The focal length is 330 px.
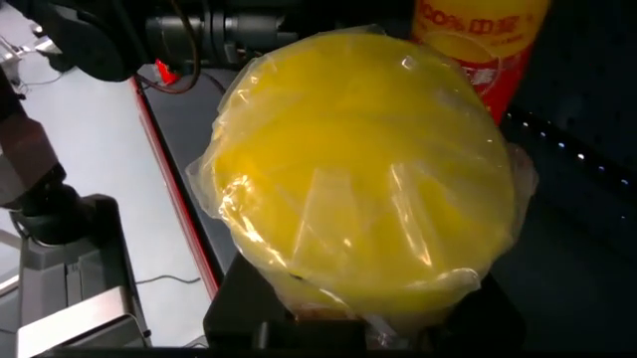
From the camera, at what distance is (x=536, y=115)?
26.2 cm

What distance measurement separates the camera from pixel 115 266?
0.52 m

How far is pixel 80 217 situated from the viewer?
20.95 inches

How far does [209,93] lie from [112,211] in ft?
1.05

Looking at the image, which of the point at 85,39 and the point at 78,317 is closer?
the point at 85,39

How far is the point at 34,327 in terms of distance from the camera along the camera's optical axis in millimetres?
452

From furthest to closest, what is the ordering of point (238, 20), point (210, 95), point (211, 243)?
point (210, 95), point (211, 243), point (238, 20)

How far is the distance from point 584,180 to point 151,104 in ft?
1.54

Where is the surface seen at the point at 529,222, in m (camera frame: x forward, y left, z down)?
(0.286, -0.188, 0.039)

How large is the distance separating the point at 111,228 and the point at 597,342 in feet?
2.13

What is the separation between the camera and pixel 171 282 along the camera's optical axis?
1.40 m

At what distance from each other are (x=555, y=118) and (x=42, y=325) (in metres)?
0.66

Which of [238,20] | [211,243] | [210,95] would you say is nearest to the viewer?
[238,20]

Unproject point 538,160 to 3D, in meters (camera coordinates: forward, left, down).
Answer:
(0.272, -0.187, -0.015)

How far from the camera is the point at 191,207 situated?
0.33 meters

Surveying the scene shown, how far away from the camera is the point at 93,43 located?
239 millimetres

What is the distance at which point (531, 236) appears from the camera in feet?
0.91

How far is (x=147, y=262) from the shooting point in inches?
56.32

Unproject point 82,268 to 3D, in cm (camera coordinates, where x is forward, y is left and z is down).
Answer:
(51.0, 37.1, 14.4)

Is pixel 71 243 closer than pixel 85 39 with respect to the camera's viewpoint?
No

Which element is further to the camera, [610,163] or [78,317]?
[78,317]

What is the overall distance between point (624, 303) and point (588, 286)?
2.2cm

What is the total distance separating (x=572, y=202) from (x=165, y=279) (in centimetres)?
149.0
